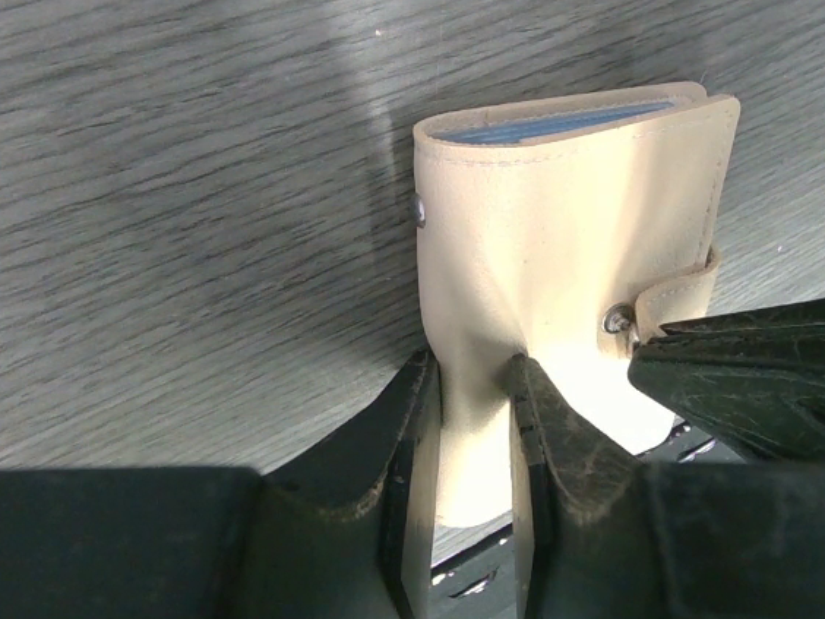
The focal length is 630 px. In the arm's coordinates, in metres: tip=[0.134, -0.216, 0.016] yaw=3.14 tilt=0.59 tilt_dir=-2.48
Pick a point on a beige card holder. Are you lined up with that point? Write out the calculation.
Beige card holder: pixel (569, 185)
Where the gripper would land: (467, 368)
Offset right in the image ≈ 0.016 m
Offset up in the image ≈ 0.047 m
Image right, in the arm's axes = (cos(yaw), sin(yaw)) = (cos(3.14), sin(3.14)) = (-1.000, 0.002)
Image up, in the arm's axes = (-sin(yaw), cos(yaw)) = (-0.002, -1.000)
Move = offset right · image right + offset up · image up = 0.016 · (-1.000, 0.002) + 0.047 · (-0.002, -1.000) = (-0.016, -0.047) m
Target = tip + move = (0.134, -0.216) + (-0.016, -0.047) = (0.118, -0.263) m
Length of the move = √((-0.016)² + (-0.047)²) = 0.050 m
Lined up (within 0.02 m)? 0.050 ≥ 0.02, so no
